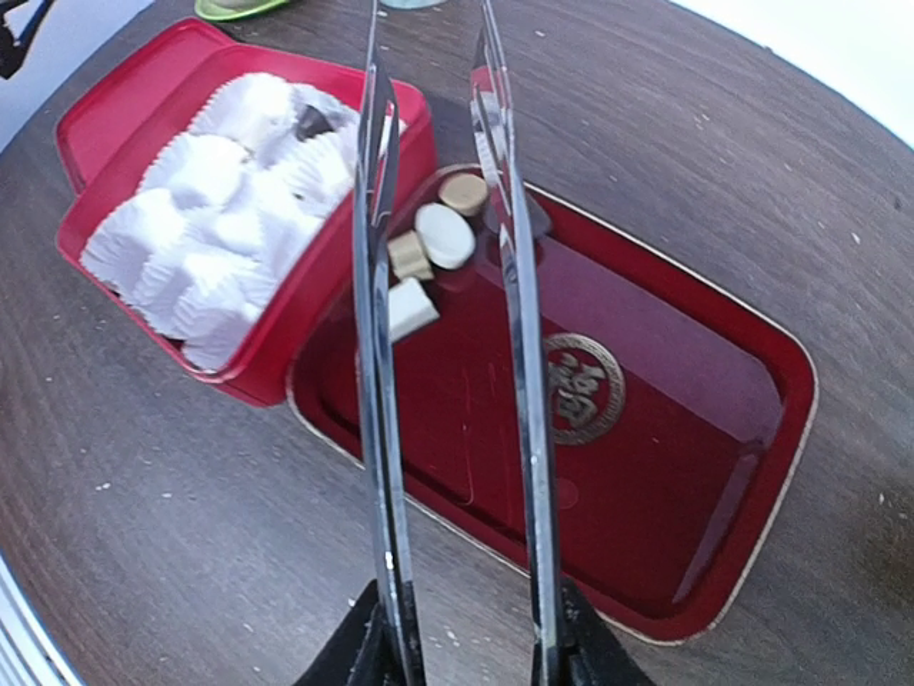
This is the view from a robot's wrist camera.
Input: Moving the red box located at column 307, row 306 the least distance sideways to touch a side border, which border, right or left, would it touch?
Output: left
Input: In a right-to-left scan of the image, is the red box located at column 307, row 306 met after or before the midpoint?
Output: after
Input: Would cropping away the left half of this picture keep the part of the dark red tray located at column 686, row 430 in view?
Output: yes
